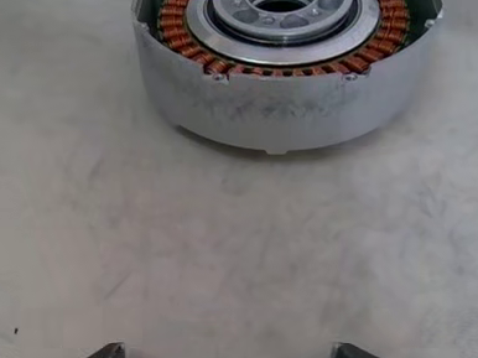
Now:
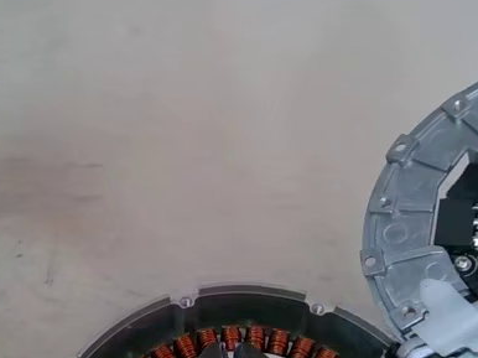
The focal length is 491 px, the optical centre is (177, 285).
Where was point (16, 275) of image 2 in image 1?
out of view
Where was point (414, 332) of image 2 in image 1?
out of view
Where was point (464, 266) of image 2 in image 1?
out of view
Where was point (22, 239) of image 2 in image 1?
out of view
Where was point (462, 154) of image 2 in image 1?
out of view
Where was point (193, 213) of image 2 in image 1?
out of view
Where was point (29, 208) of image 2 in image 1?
out of view
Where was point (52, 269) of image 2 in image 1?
out of view
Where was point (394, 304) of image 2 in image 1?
out of view
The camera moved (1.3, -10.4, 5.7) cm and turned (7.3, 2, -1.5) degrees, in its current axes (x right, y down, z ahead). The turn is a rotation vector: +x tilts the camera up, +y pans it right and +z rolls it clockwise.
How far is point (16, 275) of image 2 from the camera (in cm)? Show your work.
Match in image 1: out of view, so can't triangulate
Estimated depth ~ 16.9 cm
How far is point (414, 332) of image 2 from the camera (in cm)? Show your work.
Match in image 1: out of view, so can't triangulate
Estimated depth ~ 11.5 cm
